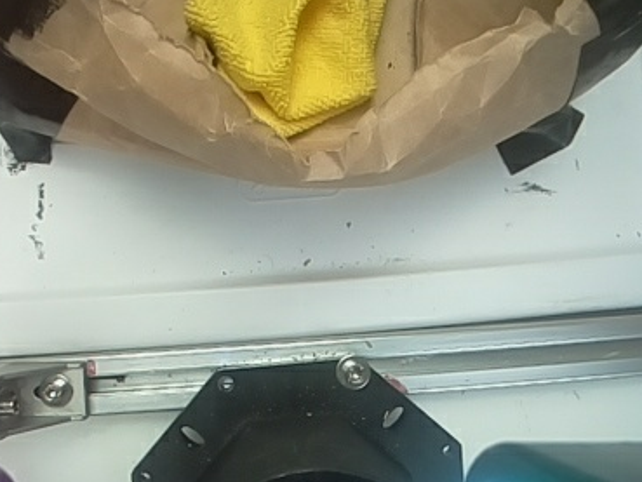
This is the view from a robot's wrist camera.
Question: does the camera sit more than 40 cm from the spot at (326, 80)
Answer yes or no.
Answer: No.

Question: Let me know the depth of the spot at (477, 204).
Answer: 28.3 cm.

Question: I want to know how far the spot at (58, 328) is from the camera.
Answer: 25.5 cm.

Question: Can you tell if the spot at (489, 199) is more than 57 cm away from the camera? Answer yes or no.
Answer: No.

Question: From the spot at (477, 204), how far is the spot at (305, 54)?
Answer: 10.5 cm.

